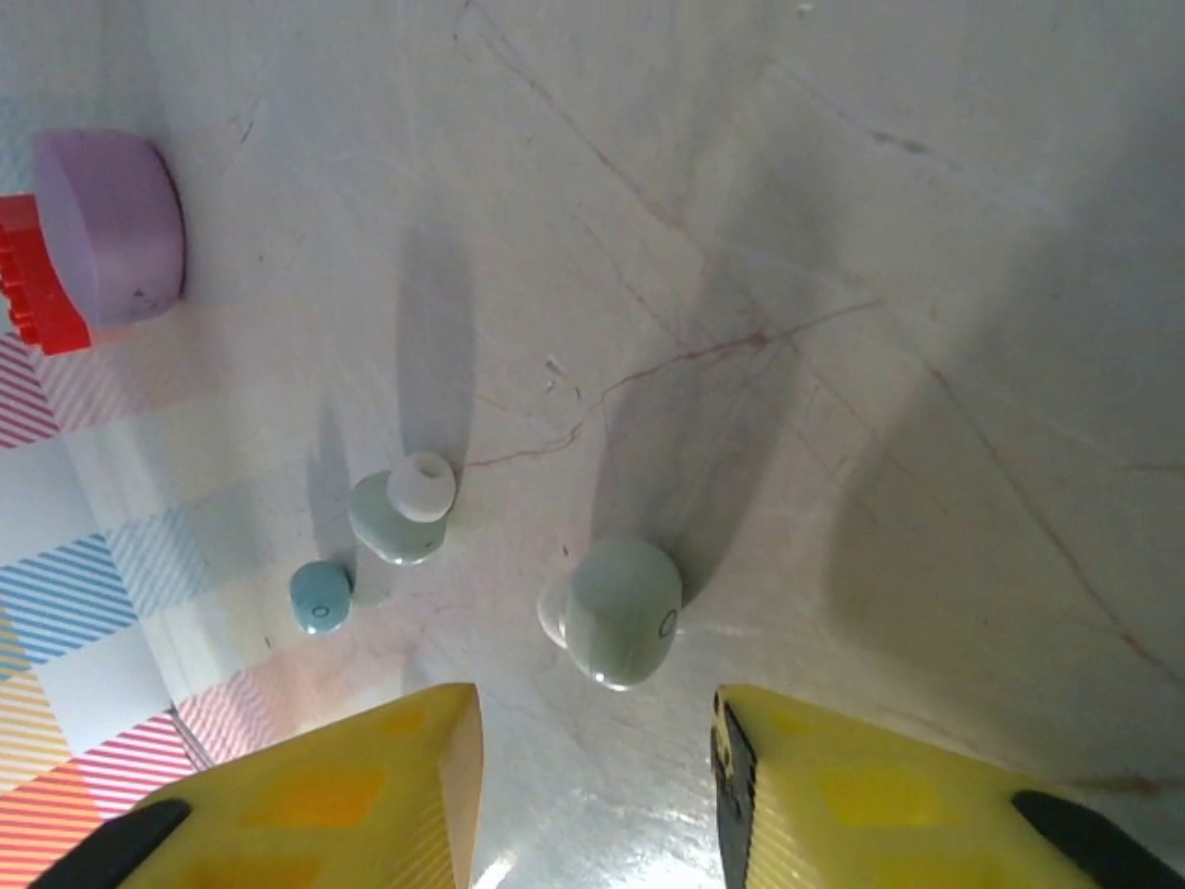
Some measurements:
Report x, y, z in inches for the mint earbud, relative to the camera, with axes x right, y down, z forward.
(0.2, 0.8, 3.7)
